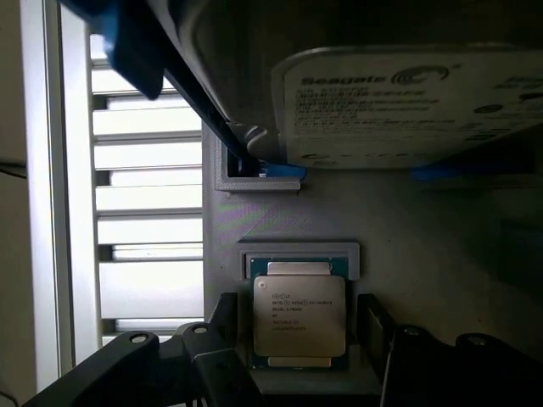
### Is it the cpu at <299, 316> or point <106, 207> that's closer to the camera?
cpu at <299, 316>

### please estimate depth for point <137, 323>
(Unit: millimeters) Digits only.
178

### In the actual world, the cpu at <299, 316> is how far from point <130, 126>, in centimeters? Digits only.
12.9

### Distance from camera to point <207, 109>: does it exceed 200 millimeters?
Nope.

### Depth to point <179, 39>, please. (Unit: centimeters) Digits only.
4.1

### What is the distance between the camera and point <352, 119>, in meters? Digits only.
0.071

